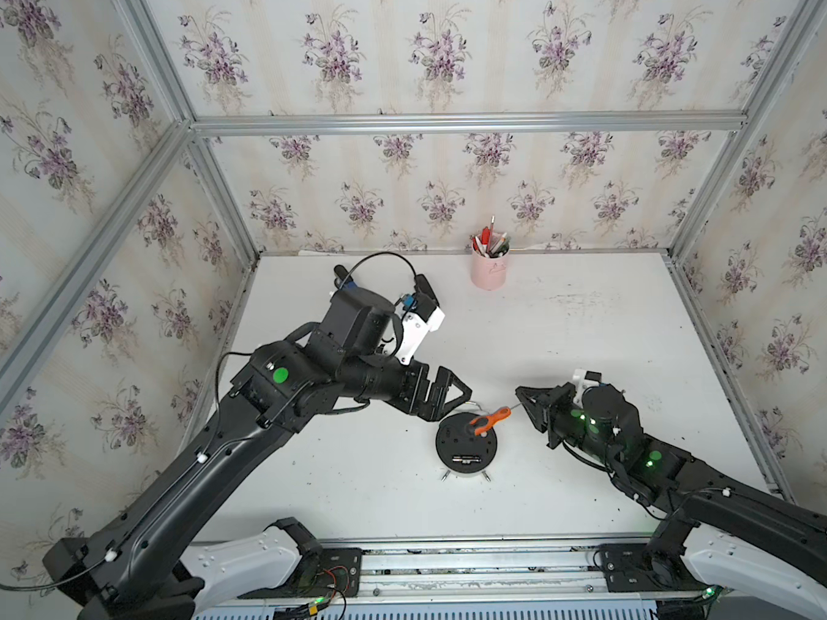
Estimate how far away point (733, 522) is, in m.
0.518
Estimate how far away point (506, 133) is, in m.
1.026
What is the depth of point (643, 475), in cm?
58.9
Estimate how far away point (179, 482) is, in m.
0.392
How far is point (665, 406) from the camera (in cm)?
95.2
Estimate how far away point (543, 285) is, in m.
1.168
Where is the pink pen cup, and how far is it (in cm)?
(489, 264), 108.5 cm
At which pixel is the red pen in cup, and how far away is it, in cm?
(486, 232), 109.6 cm
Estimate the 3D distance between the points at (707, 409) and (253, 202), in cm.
116.8
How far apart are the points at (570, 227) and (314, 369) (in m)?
0.951
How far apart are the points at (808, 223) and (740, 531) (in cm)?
62.6
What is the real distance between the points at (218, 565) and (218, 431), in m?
0.209
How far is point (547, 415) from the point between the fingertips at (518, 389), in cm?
10.2
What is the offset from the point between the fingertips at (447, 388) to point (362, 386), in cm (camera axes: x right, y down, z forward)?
-9.8, -2.9, -12.4
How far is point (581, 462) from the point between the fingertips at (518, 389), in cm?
17.2
